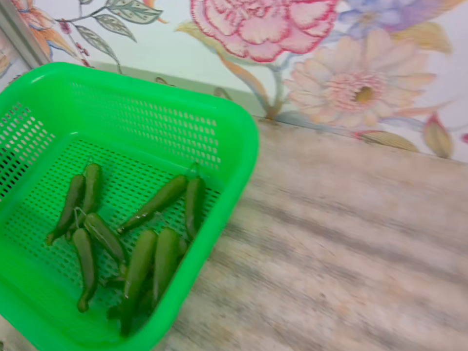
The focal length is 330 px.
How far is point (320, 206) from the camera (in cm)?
36.2
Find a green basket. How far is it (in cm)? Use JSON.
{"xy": [72, 115], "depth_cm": 49.3}
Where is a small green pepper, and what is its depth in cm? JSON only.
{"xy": [163, 199], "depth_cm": 39.3}
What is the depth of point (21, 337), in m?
0.374
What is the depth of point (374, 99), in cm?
34.1
